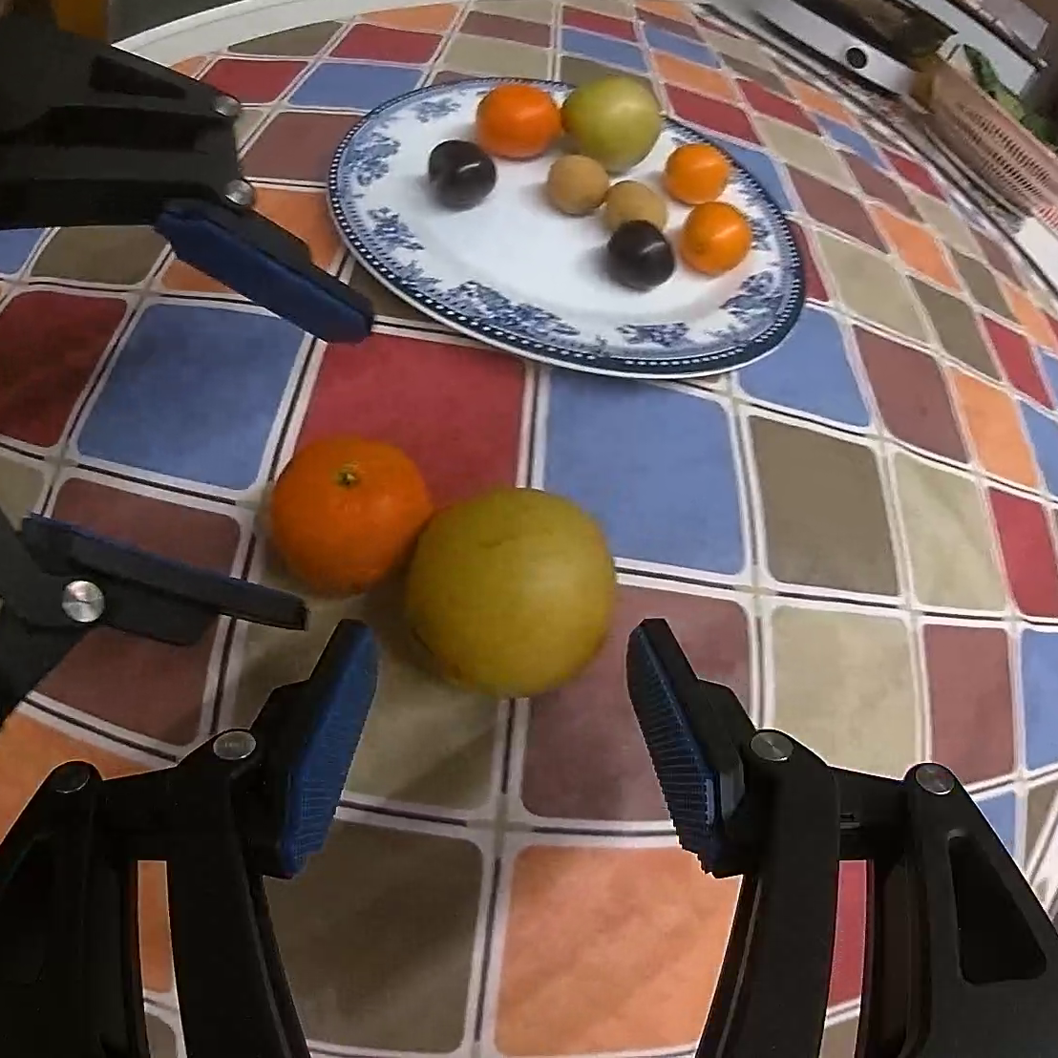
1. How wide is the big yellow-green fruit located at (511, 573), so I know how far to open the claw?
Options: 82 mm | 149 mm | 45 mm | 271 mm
45 mm
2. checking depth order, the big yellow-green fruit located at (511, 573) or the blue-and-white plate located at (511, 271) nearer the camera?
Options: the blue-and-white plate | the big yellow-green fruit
the big yellow-green fruit
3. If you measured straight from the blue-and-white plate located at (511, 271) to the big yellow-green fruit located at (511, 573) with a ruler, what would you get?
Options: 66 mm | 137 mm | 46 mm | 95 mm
137 mm
